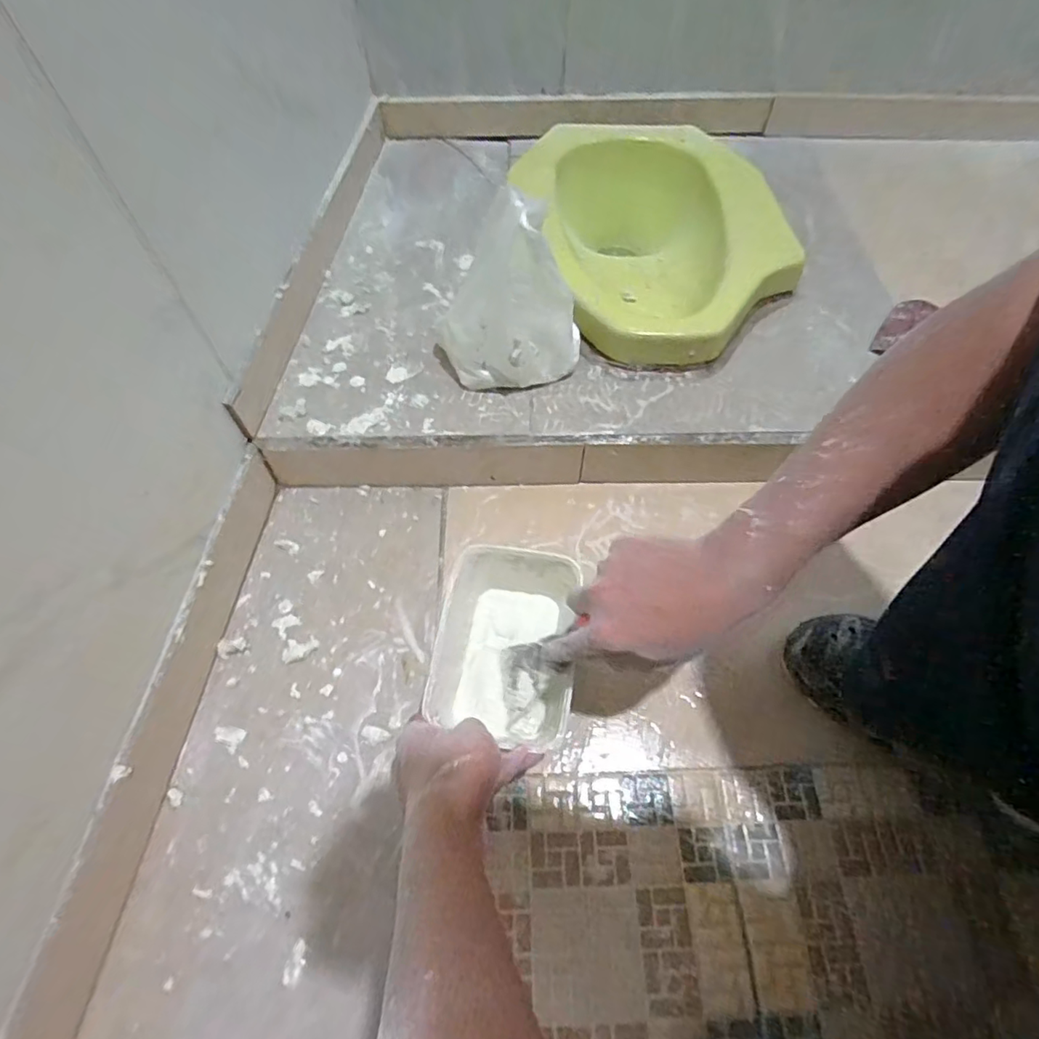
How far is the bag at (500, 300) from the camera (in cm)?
55.4
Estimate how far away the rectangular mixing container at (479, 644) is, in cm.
52.1
